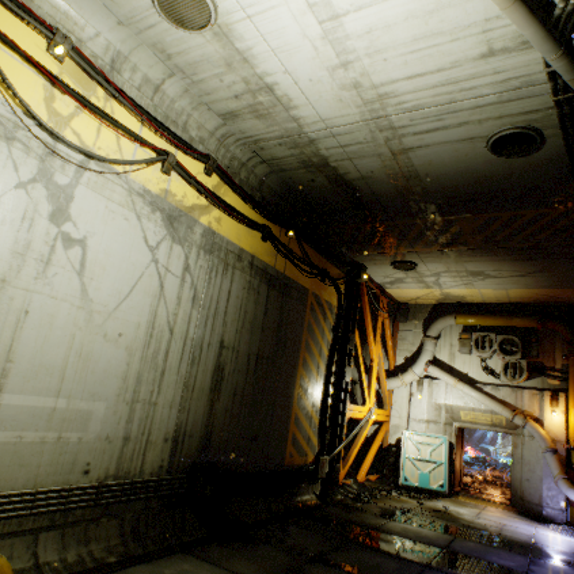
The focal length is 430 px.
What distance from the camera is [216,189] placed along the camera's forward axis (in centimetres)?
839

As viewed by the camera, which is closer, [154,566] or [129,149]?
[154,566]

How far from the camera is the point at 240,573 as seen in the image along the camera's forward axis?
6.16 meters

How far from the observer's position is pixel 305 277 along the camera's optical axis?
37.4 feet

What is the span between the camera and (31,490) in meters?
5.39

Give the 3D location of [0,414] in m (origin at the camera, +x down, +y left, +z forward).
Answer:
(1.50, 3.34, 5.13)

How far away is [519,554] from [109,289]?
32.5 feet

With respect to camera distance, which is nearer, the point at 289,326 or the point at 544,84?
the point at 544,84

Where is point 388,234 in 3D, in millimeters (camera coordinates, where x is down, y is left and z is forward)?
(-1416, -2764, 11679)

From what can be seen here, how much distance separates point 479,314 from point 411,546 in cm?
987

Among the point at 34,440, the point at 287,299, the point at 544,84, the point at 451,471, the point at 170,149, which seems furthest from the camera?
the point at 451,471

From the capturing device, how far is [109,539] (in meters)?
6.24

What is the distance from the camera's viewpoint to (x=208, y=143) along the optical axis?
816cm

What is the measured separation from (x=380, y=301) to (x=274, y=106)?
1047 centimetres

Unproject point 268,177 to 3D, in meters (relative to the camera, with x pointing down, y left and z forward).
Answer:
(-2.40, 0.40, 9.54)

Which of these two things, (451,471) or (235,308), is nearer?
(235,308)

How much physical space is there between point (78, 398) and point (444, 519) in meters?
10.2

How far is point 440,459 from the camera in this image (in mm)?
15443

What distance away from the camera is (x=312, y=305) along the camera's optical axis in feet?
38.4

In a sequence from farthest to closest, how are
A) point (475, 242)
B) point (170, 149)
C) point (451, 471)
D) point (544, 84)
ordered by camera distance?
point (451, 471)
point (475, 242)
point (170, 149)
point (544, 84)

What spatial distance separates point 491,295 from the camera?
15493mm

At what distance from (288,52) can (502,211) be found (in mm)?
6047

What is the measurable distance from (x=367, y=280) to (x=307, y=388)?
5.30 m
